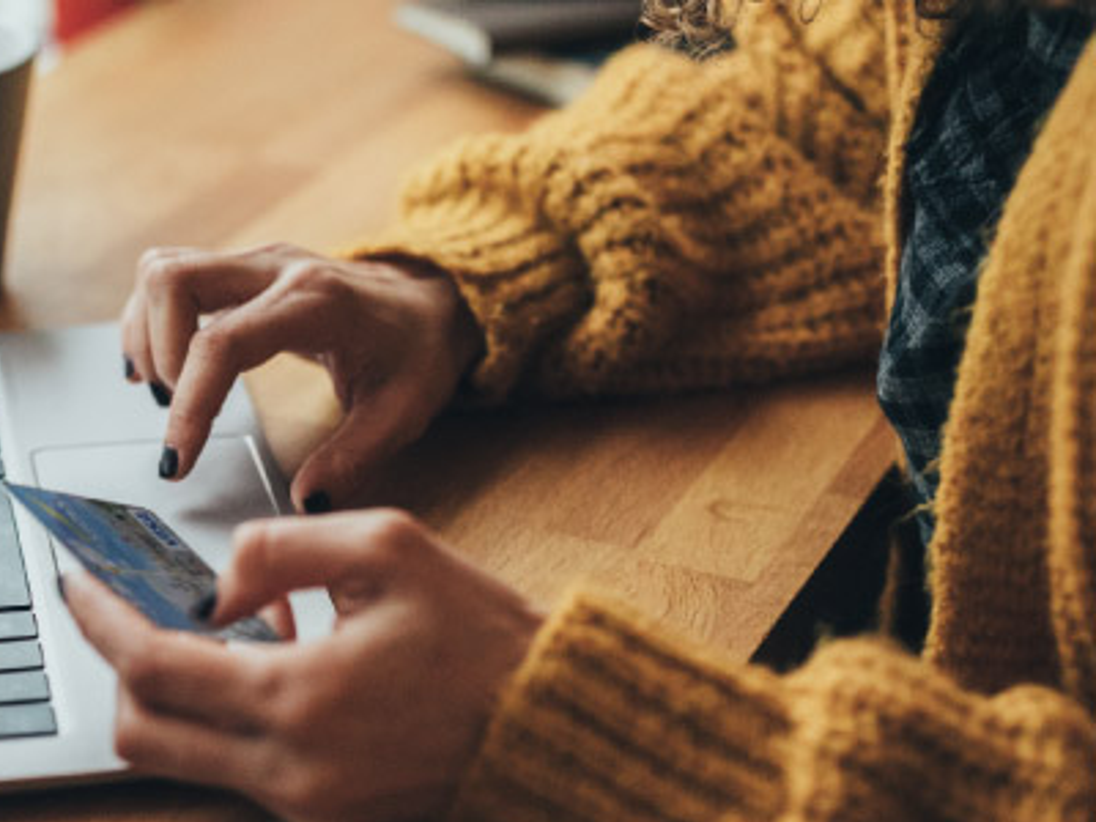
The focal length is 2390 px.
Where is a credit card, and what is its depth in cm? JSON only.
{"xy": [135, 560], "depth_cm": 66.4}
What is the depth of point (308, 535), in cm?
63.6
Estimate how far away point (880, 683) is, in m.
0.614
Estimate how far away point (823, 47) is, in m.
0.880
